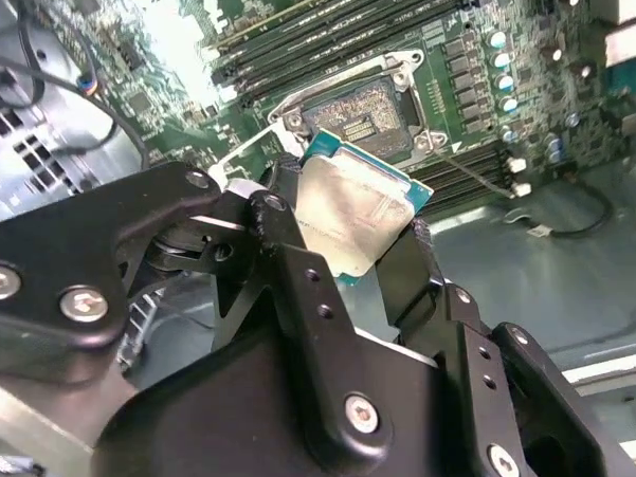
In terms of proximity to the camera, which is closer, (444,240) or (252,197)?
(252,197)

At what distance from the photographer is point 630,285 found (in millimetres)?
214

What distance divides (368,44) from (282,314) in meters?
0.210

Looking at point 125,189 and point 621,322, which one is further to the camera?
point 621,322

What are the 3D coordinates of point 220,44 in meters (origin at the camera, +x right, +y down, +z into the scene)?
(-0.057, -0.114, 0.245)

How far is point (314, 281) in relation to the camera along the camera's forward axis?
0.280 feet

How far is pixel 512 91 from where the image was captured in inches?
10.14

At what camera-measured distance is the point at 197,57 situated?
0.818 feet

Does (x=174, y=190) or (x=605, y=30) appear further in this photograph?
(x=605, y=30)

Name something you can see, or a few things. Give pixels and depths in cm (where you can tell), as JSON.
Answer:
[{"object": "cpu", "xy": [353, 205], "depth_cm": 14.3}, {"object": "thin wire lever", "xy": [478, 177]}]

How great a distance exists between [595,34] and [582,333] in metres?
0.161

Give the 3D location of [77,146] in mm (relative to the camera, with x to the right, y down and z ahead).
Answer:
(-170, -65, 295)

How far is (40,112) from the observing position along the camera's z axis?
0.937ft

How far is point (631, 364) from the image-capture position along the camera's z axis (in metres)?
0.180

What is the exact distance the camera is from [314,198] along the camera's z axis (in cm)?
14.2

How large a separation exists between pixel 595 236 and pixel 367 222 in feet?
0.581

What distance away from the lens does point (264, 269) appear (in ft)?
0.303

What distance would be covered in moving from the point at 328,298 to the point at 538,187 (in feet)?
0.878
